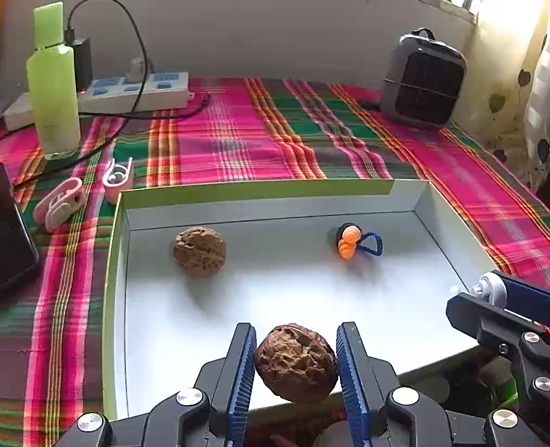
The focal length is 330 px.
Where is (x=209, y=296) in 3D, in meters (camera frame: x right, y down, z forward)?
(-0.039, 0.042, 0.191)

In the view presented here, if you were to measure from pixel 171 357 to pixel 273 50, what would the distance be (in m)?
0.540

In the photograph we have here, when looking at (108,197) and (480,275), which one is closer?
(480,275)

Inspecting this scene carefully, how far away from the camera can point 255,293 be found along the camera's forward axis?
0.646 feet

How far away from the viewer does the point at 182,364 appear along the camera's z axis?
0.514ft

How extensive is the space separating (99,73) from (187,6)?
182 mm

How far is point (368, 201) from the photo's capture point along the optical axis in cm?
25.8

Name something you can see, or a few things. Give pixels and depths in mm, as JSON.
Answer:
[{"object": "tray", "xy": [115, 290], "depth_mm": 159}, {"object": "walnut", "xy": [296, 363], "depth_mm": 98}]

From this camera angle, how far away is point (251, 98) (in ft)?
1.411

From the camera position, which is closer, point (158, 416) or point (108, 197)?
point (158, 416)

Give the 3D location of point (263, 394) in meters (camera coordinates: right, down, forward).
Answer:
(-0.007, 0.084, 0.151)

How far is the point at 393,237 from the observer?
25.0cm

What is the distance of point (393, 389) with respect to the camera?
0.247 feet

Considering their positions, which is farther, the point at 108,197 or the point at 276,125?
the point at 276,125

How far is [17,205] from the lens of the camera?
0.210m

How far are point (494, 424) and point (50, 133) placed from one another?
363 millimetres

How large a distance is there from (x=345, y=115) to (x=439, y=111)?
0.140m

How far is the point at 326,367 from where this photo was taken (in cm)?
10.0
